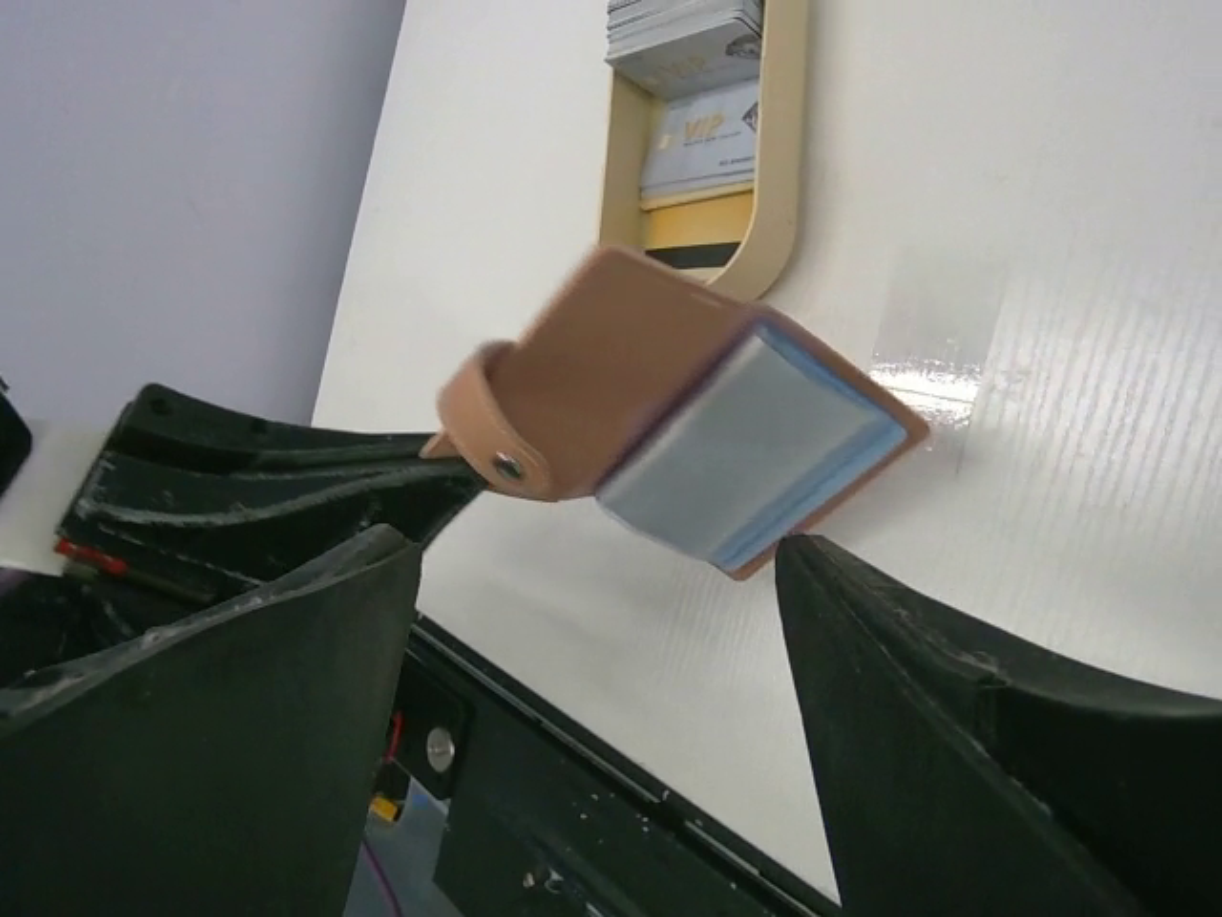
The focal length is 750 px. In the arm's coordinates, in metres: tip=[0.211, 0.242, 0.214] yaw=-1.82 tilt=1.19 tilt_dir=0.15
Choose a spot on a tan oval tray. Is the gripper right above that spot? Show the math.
Tan oval tray: pixel (779, 172)
Going straight down, the gripper lands at: (959, 562)
Error right in the image ~ -0.060 m
Error up in the image ~ 0.180 m
Image right, in the arm's axes = (cos(yaw), sin(yaw)) = (cos(-1.82), sin(-1.82)) = (-0.247, -0.969)
Image up, in the arm's axes = (-sin(yaw), cos(yaw)) = (0.969, -0.247)
Move = error right * image right + error up * image up = -0.060 * (-0.247, -0.969) + 0.180 * (0.969, -0.247) = (0.189, 0.014) m
Goal = tip + move = (0.211, 0.242) + (0.189, 0.014) = (0.400, 0.256) m
Distance to move = sqrt(0.189**2 + 0.014**2) = 0.190 m
Lined up (within 0.02 m)? 0.190 >= 0.02, so no
